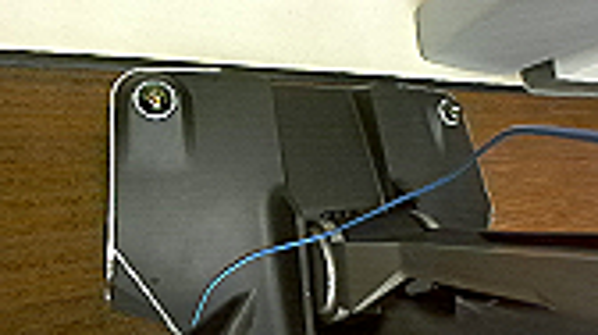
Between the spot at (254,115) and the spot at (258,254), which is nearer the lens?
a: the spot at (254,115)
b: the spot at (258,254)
b
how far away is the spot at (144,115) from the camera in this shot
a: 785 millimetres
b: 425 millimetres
b
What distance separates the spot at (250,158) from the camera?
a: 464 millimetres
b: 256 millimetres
a
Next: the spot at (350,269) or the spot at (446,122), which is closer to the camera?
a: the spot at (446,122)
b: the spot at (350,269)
b
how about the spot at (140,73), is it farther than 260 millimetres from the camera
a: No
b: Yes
b
